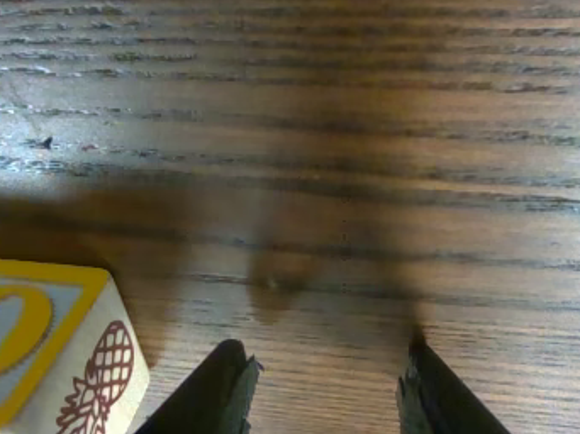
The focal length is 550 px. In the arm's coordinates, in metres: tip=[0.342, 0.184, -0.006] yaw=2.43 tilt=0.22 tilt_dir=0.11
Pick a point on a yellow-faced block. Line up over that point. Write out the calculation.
Yellow-faced block: pixel (5, 378)
Spot straight below the gripper: (325, 348)
Offset right in the picture ≈ -0.043 m
Offset up in the picture ≈ 0.013 m, after correcting for the viewing angle (in raw pixels, the point is below the landing spot)
Picture right, in the arm's axes = (cos(yaw), sin(yaw)) = (cos(2.43), sin(2.43)) = (-0.757, 0.653)
Picture up, in the arm's axes = (-sin(yaw), cos(yaw)) = (-0.653, -0.757)
Move = offset right * picture right + offset up * picture up = -0.043 * (-0.757, 0.653) + 0.013 * (-0.653, -0.757) = (0.024, -0.038) m
New position = tip + move = (0.342, 0.184) + (0.024, -0.038) = (0.366, 0.146) m
Distance to move = sqrt(0.024^2 + (-0.038)^2) = 0.045 m
Lined up before moving (within 0.02 m)? 0.045 >= 0.02, so no
